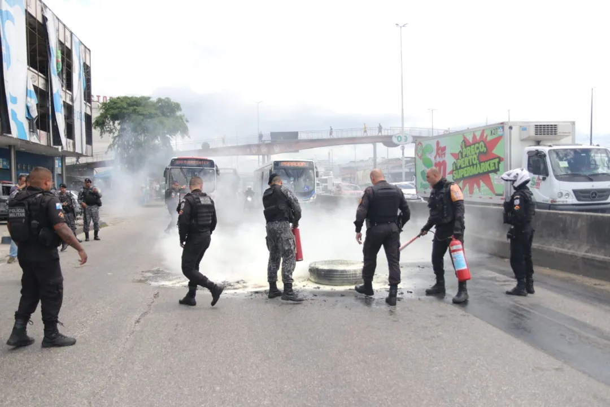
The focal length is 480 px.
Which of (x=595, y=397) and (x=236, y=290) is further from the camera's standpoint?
(x=236, y=290)

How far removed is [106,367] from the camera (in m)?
3.94

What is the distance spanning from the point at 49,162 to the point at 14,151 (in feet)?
27.5

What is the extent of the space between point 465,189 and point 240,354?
12.6m

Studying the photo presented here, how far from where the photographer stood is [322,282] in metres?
7.39

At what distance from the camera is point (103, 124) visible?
44.2m

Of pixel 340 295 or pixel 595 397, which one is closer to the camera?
pixel 595 397

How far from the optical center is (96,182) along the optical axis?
51344 millimetres

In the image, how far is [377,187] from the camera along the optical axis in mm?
6246

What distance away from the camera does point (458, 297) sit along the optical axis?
617 cm

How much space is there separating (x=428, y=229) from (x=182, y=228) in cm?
326

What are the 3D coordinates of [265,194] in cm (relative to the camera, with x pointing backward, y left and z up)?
(-652, 54, 13)

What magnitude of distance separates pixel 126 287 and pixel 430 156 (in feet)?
42.6

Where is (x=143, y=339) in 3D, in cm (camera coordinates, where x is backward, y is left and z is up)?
(-468, 157, -132)

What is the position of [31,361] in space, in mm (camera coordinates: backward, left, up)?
(-4105, 2324, -1344)

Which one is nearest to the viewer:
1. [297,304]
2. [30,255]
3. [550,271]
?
[30,255]

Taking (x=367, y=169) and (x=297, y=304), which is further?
(x=367, y=169)

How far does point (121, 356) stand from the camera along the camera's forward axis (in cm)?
418

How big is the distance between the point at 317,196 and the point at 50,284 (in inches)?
866

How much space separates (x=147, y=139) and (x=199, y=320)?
41539 millimetres

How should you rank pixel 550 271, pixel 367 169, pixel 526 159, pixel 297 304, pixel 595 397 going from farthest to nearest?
pixel 367 169 → pixel 526 159 → pixel 550 271 → pixel 297 304 → pixel 595 397

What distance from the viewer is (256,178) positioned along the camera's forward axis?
31.1 m

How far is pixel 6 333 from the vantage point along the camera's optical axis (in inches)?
193
